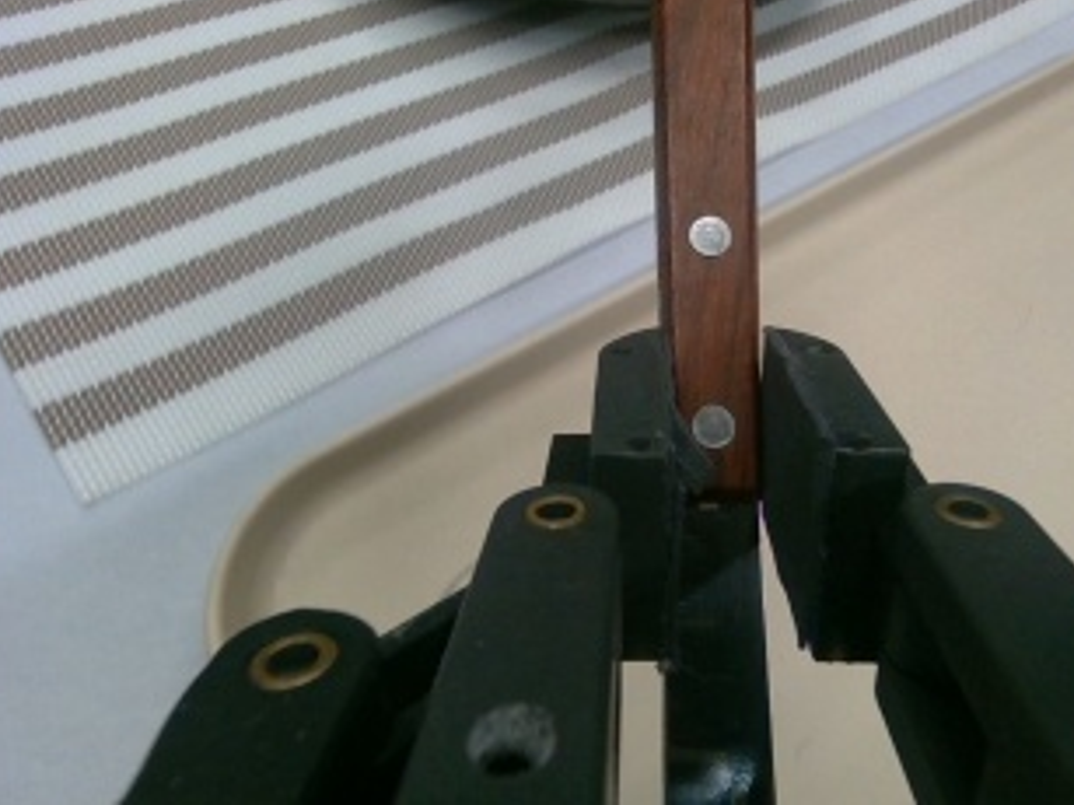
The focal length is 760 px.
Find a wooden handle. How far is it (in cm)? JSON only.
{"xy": [690, 271], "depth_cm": 9.7}
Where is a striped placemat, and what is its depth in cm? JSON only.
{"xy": [246, 159], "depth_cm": 20.6}
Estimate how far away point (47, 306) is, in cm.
17.7
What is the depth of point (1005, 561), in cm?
6.6
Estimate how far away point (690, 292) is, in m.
0.097
